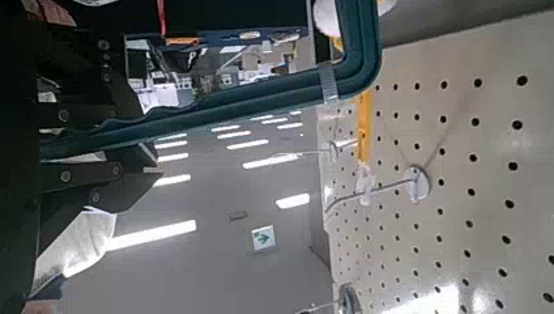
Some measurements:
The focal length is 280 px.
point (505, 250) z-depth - 0.21 m
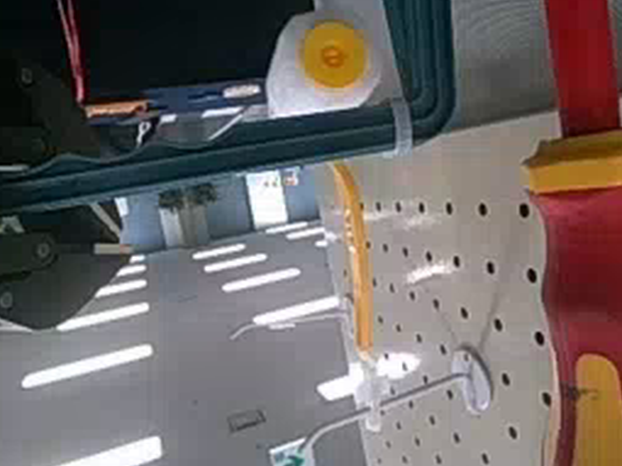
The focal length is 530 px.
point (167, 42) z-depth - 1.46 m
